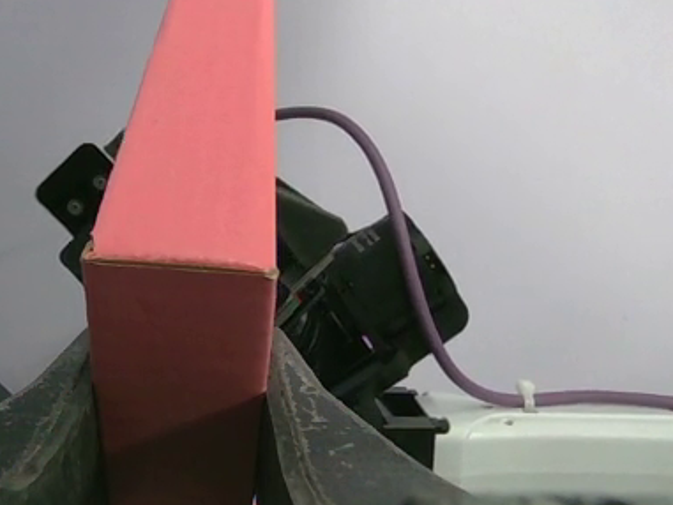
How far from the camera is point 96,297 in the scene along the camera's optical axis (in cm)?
9.9

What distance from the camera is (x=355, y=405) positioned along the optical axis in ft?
1.286

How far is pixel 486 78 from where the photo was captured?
31.01 inches

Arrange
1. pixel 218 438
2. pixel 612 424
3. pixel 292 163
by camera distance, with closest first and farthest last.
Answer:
1. pixel 218 438
2. pixel 612 424
3. pixel 292 163

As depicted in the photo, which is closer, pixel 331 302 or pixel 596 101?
pixel 331 302

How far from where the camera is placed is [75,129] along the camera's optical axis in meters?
0.777

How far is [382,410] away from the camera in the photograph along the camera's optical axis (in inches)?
15.70

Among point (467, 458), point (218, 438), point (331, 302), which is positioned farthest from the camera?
point (467, 458)

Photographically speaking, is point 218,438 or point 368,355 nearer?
point 218,438

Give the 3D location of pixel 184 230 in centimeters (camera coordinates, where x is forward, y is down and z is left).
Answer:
(10.3, -0.3, 2.1)

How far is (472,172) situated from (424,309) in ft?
1.390

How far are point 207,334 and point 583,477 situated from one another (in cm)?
36.3

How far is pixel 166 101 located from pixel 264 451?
0.063 metres

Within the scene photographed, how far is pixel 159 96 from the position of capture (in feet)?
0.430

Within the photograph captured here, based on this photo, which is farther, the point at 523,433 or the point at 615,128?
the point at 615,128

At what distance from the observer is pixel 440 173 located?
786mm

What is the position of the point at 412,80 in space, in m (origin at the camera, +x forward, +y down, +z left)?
(0.784, -0.173, -0.073)

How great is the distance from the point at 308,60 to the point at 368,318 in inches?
18.23

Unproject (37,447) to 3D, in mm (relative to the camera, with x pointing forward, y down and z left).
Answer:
(81, 22, 33)

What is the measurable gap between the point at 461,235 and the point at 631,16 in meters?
0.270

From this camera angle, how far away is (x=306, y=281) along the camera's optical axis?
31.7 cm

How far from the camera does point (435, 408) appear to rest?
42.3cm
